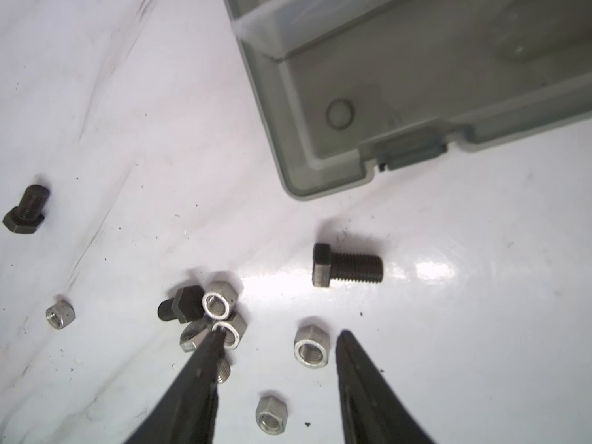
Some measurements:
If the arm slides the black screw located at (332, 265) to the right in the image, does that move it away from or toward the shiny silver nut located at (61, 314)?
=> away from
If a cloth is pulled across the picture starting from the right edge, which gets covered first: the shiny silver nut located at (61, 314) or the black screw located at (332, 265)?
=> the black screw
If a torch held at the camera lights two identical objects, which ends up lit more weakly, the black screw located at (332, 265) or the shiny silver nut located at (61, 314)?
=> the shiny silver nut
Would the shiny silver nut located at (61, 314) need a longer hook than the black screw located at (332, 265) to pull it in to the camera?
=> yes
